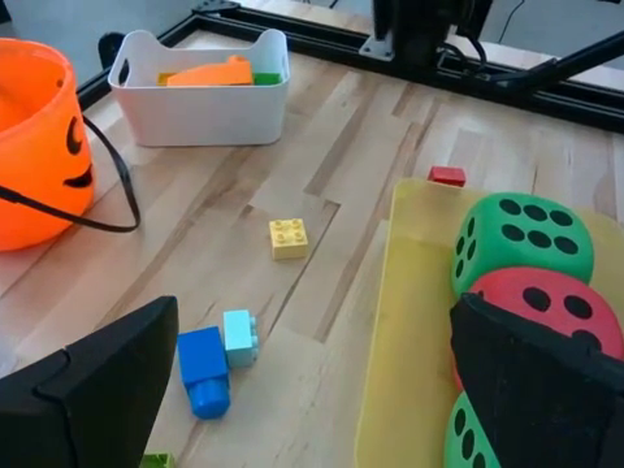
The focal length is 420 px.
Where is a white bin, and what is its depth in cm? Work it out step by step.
Pixel: (180, 116)
Opposite edges: (112, 89), (286, 87)
Apparent span = √((286 − 112)² + (89 − 87)²) = 174 px
True span ≈ 18.4 cm
Distance = focal length × true span ÷ apparent span = 420 × 18.4 ÷ 174 = 44.4 cm
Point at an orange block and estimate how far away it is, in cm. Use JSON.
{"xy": [225, 73], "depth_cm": 47.8}
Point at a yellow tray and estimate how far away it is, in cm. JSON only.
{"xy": [410, 395], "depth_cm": 31.4}
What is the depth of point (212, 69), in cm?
48.1
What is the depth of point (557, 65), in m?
0.526
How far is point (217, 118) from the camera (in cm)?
47.2
